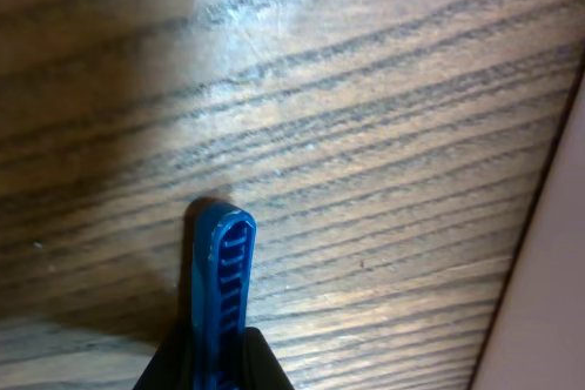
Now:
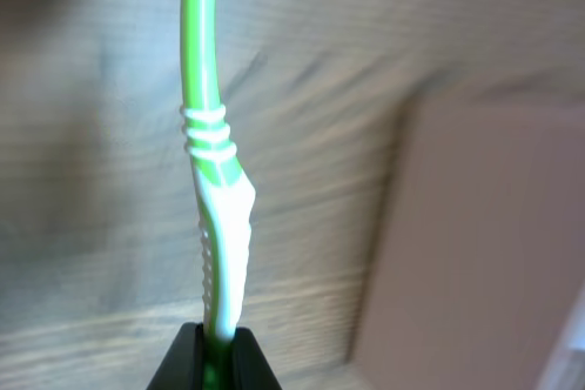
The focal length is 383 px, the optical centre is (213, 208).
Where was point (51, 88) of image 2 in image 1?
out of view
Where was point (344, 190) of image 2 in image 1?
[466, 86]
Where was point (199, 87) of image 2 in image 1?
moved
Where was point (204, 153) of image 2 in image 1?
moved
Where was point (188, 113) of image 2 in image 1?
moved
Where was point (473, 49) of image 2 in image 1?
out of view
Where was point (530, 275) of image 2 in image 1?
out of view
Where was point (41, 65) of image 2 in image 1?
out of view
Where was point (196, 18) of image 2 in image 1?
moved
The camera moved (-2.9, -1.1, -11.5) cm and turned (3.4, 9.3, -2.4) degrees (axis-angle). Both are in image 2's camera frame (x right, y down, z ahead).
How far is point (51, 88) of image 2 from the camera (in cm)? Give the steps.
In image 1: out of view, so can't triangulate
Depth by eye ≈ 14.4 cm
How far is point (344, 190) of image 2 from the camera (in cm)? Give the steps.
In image 1: (466, 86)
Lens distortion: small
With the camera's turn undone = (466, 86) rotated by (-3.4, -9.3, 2.4) degrees = (386, 128)
Disparity in y = 128 - 190 = -62 px
Pixels from centre = 128 - 208 = -80 px
Depth = (focal length · move down - pixels from centre · move ahead) / disparity = (383 · (-1.1) - (-80) · (-11.5)) / (-62) = (-421.3 - 920) / (-62) = -1341.3 / (-62) = 21.6 cm
